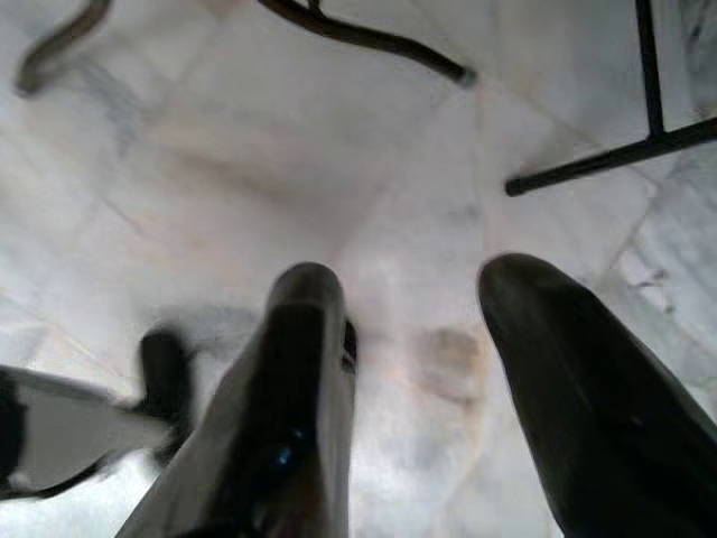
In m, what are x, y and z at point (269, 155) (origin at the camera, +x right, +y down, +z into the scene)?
(-0.128, -0.151, 0.640)

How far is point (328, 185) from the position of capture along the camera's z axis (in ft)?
2.092

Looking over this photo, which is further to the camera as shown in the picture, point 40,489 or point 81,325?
point 81,325

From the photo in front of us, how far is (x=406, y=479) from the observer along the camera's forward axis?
2.032 feet

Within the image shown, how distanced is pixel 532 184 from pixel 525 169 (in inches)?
1.98

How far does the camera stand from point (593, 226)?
0.633m

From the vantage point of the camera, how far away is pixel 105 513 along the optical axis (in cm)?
62.3

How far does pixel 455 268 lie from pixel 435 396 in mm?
179

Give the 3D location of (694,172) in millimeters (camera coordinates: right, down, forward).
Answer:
(472, -126, 635)

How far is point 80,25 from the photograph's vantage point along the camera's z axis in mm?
504

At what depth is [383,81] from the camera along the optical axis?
64.2 cm

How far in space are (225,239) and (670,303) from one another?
0.631 meters

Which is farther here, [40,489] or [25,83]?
[25,83]

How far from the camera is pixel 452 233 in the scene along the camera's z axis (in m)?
0.632

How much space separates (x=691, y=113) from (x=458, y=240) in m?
0.379

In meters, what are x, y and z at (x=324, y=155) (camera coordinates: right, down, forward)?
(-0.050, -0.151, 0.639)

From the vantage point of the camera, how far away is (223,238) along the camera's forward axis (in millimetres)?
636

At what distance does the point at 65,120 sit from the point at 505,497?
2.688ft

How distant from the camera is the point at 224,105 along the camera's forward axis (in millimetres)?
644

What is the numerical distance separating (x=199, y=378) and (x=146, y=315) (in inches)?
4.60

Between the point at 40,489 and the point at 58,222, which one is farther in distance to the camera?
the point at 58,222
